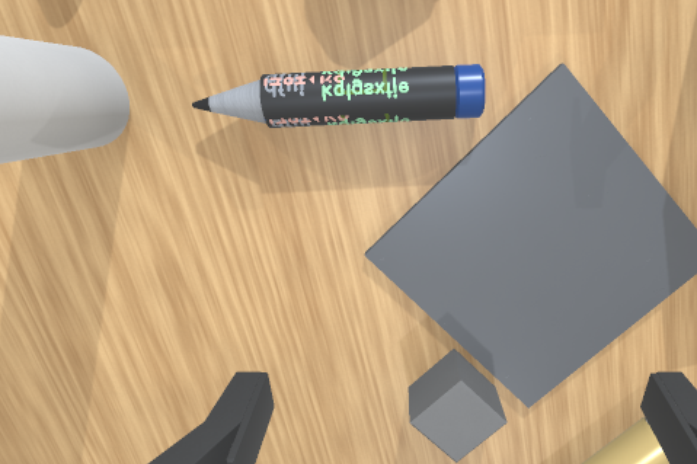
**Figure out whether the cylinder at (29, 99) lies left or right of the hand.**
left

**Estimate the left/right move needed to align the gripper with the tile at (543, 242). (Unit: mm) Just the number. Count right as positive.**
+32

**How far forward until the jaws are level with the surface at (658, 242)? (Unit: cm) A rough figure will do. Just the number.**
5

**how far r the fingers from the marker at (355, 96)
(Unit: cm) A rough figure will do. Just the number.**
9

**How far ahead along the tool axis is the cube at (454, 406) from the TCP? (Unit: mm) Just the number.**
23

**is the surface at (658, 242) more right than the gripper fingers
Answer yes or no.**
yes

